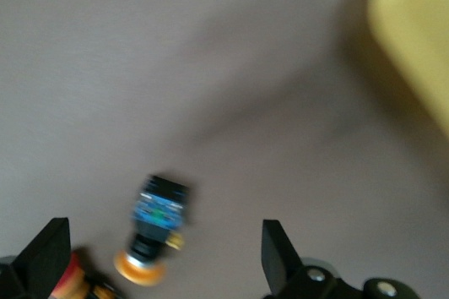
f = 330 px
alignment move for the yellow tray seen at (413, 7) (meters)? No need to be exact. Just the number. Positive means right and down.

(0.16, -0.12)

Along the approach axis only, how far from the fingertips to the yellow tray seen at (413, 7) (meters)? No need to be exact. Just the number.

0.07

